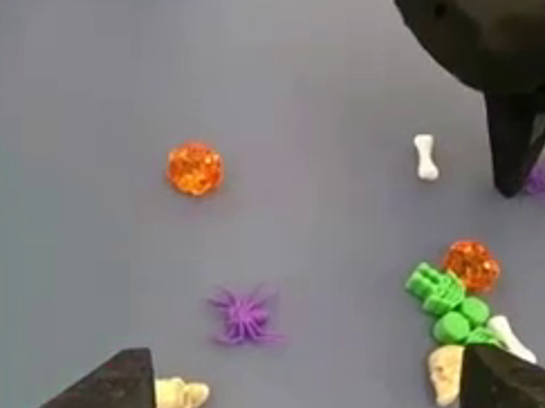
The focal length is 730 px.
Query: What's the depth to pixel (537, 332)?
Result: Close to 31 cm.
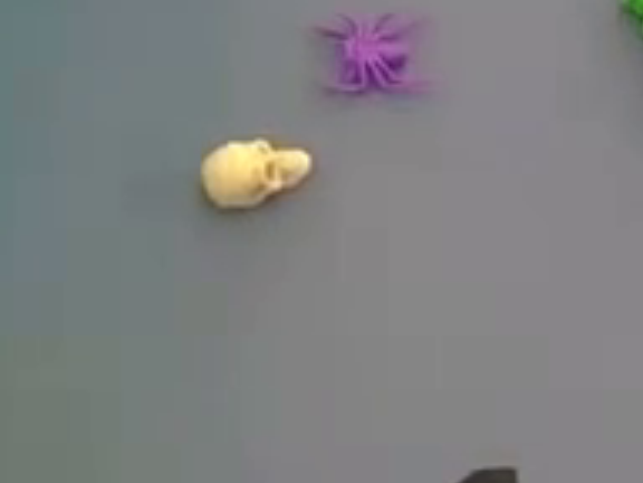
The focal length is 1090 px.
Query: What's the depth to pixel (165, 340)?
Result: Close to 27 cm.
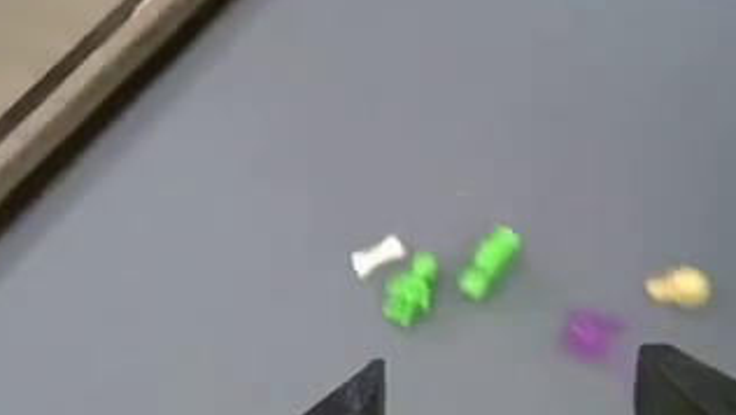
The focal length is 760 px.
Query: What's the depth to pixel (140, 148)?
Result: Close to 45 cm.
